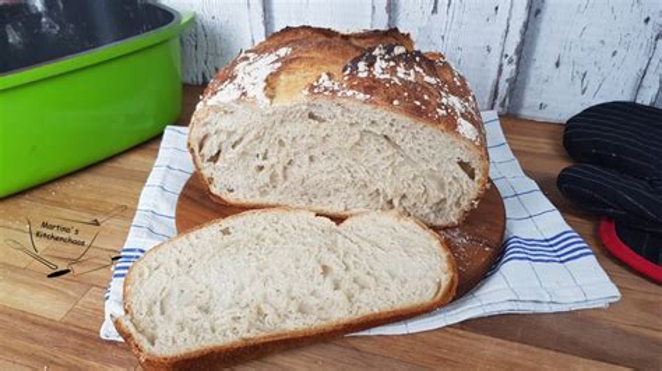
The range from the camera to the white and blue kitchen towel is 68 cm.
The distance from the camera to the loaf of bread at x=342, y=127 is 73 cm.
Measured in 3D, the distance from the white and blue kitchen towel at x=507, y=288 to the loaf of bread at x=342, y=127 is 19 cm.
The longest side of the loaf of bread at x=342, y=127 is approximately 25 cm.
